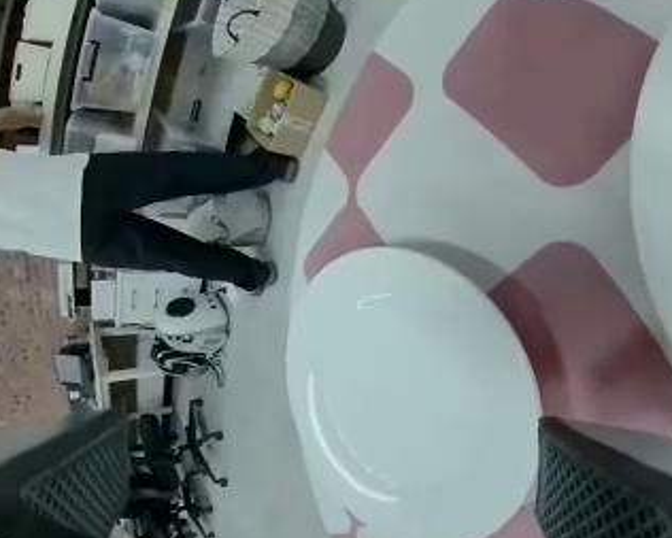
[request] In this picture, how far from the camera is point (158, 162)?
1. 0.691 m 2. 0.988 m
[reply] 2
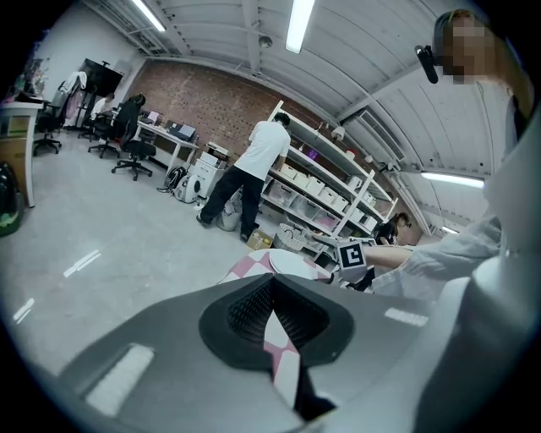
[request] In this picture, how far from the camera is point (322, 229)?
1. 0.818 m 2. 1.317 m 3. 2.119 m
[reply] 3
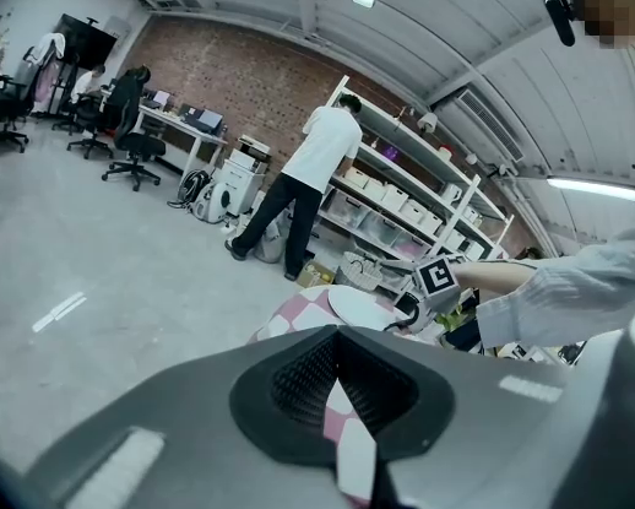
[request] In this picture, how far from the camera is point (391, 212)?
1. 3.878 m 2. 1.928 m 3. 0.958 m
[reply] 2
